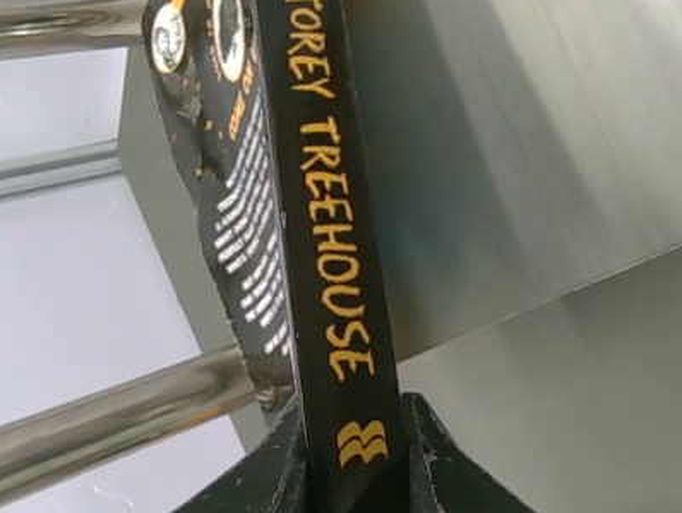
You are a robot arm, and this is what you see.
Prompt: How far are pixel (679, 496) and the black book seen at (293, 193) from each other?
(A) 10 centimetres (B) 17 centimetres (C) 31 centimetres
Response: B

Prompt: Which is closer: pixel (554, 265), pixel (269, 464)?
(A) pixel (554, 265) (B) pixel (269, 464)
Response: B

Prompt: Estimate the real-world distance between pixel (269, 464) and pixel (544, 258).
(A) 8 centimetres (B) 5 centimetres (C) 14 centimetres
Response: A

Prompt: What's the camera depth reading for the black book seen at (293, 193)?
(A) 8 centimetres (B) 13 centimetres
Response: B

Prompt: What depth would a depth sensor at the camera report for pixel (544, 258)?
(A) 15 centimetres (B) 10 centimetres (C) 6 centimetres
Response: A

